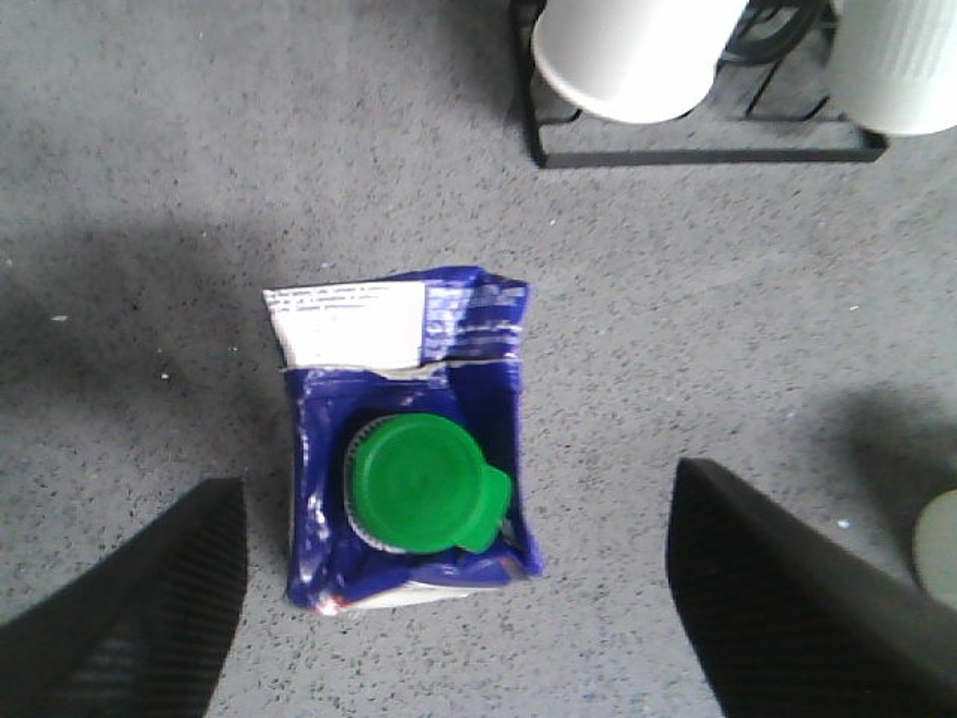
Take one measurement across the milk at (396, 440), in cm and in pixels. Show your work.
True span: about 5.4 cm
Edges: (293, 448), (519, 431)
Span in pixels = sqrt((519 - 293)^2 + (448 - 431)^2) = 227 px
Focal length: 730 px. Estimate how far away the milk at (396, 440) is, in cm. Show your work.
Depth = focal length * true span / span in pixels = 730 * 5.4 / 227 = 17.4 cm
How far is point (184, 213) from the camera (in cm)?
39.9
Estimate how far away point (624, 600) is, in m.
0.355
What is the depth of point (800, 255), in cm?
44.4
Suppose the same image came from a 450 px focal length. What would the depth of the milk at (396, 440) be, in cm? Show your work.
Depth = focal length * true span / span in pixels = 450 * 5.4 / 227 = 10.7 cm
